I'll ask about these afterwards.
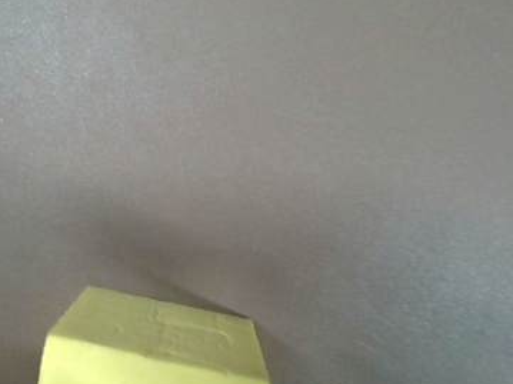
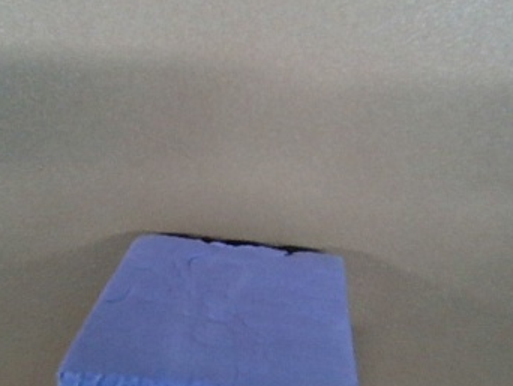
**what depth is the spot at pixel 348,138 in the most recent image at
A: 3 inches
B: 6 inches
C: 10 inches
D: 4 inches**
B

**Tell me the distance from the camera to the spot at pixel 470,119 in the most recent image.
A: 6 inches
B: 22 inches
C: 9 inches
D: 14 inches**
A

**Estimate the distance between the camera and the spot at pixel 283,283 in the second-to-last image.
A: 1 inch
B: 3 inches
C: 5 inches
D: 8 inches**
D

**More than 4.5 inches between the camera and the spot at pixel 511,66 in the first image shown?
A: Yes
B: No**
A

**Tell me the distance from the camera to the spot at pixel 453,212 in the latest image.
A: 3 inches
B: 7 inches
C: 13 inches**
B

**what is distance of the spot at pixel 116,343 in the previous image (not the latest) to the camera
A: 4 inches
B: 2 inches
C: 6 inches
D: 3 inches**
C

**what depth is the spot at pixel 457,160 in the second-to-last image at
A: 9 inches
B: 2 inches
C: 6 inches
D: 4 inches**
A

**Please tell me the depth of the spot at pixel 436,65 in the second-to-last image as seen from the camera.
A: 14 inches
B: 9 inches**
B

